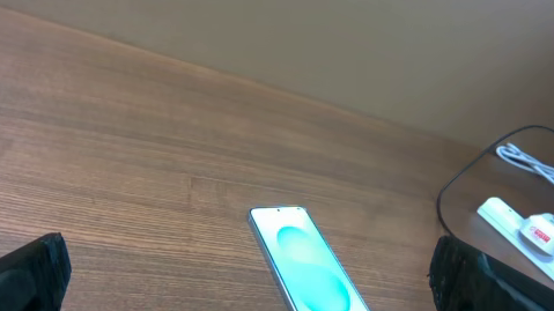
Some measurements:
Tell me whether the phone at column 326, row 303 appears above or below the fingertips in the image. below
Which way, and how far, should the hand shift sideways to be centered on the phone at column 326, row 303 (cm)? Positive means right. 6
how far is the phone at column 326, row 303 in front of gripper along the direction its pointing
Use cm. 14
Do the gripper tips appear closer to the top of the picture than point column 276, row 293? yes
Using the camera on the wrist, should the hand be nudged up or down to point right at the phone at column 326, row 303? down
